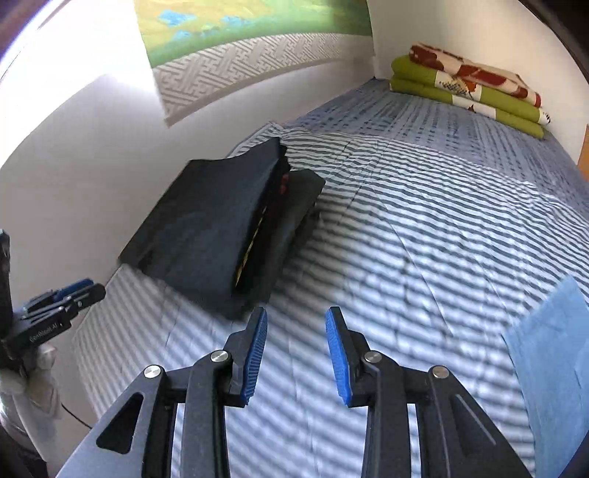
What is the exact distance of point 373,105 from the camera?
771 millimetres

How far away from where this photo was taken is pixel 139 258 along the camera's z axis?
28.4 centimetres

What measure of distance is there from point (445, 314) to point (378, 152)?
16.37 inches

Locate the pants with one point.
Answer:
(221, 228)

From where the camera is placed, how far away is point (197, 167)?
0.365 metres

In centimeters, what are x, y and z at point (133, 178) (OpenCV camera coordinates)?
(-39.7, -18.9, 42.9)

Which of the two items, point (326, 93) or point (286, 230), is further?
point (326, 93)

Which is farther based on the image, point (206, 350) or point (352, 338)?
point (206, 350)

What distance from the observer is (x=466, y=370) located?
0.188 m

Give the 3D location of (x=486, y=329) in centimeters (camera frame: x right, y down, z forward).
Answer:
(23.9, 9.3, 20.7)

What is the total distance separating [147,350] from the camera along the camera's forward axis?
0.294m

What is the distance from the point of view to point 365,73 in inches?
42.56

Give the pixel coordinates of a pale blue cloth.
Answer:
(552,349)

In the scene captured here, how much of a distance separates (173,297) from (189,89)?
49.7 centimetres

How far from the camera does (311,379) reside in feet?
0.767

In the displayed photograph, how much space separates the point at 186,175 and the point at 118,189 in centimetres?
23.1

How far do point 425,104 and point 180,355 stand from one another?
3.943 feet

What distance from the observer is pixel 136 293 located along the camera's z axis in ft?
1.236

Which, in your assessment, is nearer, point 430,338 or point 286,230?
point 430,338
